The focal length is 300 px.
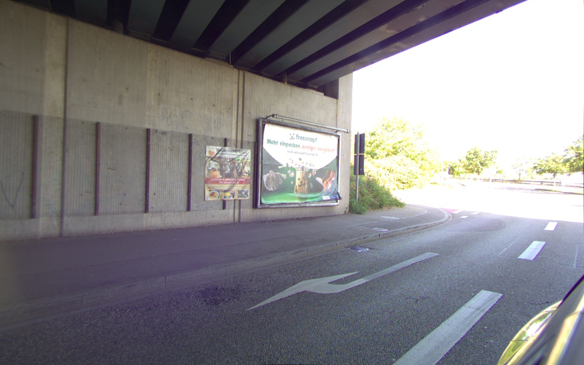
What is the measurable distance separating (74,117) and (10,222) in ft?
7.54

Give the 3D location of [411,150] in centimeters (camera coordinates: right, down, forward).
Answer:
(2267, -506, 5570)

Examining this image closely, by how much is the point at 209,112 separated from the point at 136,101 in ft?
6.22

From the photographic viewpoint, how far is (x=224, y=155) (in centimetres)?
872

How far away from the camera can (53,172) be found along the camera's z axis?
6.28 metres

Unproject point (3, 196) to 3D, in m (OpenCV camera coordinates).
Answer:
(-5.42, 0.33, 5.75)

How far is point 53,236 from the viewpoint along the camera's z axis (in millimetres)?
6235

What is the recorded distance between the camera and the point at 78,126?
6486 mm

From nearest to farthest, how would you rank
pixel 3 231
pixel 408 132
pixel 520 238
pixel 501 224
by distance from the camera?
pixel 3 231, pixel 520 238, pixel 501 224, pixel 408 132

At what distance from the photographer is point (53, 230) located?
20.5 feet

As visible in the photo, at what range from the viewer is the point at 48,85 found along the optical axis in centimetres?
620

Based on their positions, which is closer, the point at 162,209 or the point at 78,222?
the point at 78,222

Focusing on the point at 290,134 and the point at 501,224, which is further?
the point at 501,224

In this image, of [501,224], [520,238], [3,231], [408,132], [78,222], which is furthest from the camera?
[408,132]

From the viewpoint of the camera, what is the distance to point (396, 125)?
59.5 m

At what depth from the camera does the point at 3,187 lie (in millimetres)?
5751

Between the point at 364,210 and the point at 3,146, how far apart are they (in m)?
11.1

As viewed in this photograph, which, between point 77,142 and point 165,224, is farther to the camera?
point 165,224

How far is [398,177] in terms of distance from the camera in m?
48.4

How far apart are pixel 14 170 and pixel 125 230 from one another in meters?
2.34

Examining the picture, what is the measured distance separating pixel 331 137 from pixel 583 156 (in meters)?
53.1

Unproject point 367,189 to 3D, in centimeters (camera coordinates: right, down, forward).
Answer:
(411, 49, 1564)

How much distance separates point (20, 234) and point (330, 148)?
9094mm
